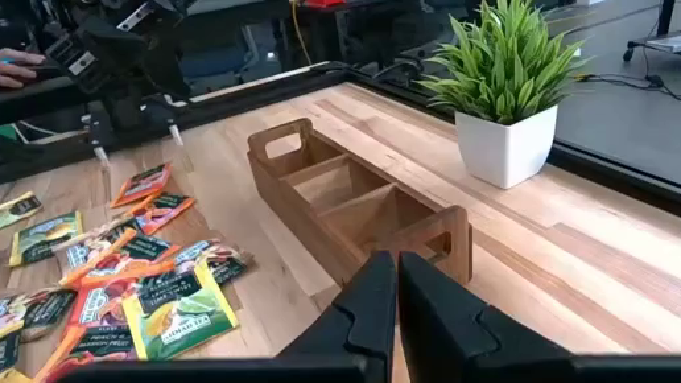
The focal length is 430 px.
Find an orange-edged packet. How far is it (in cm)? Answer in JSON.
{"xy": [148, 181], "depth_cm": 51.5}
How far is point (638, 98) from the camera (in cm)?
261.9
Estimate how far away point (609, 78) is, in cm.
296.5
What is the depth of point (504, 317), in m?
0.069
